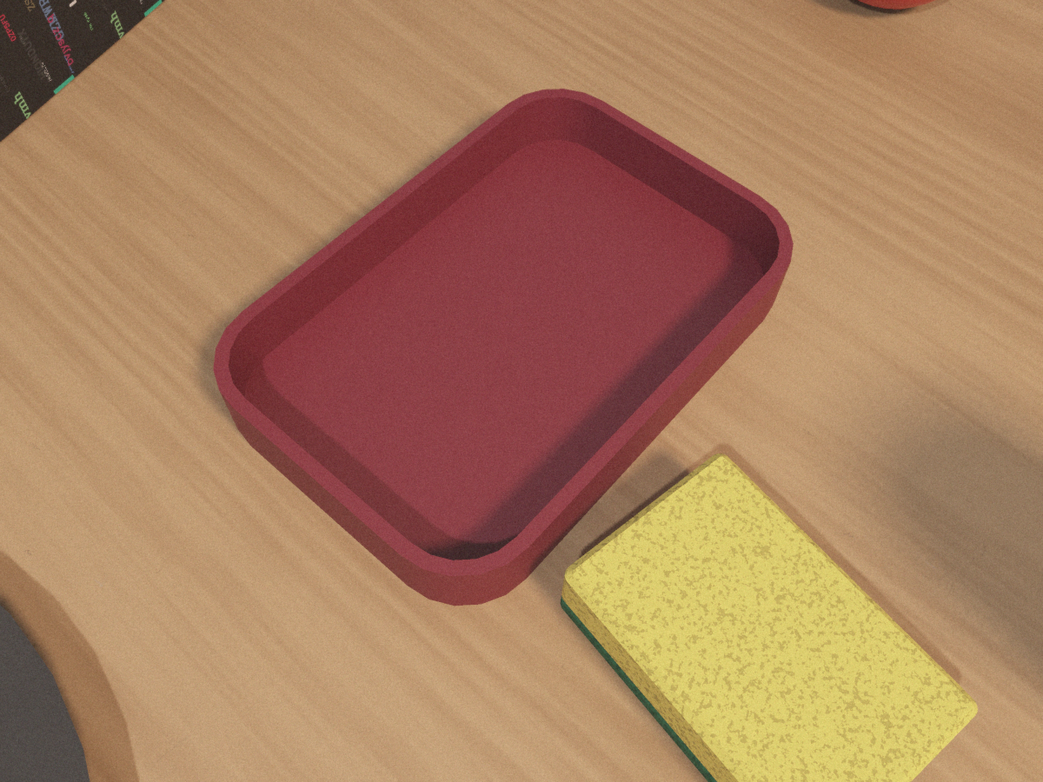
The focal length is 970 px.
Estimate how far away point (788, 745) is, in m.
0.229
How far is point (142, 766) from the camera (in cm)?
24.7
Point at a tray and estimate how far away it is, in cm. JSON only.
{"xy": [502, 339], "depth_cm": 31.4}
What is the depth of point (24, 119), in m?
0.363
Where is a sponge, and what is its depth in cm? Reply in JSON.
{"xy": [759, 642], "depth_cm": 24.1}
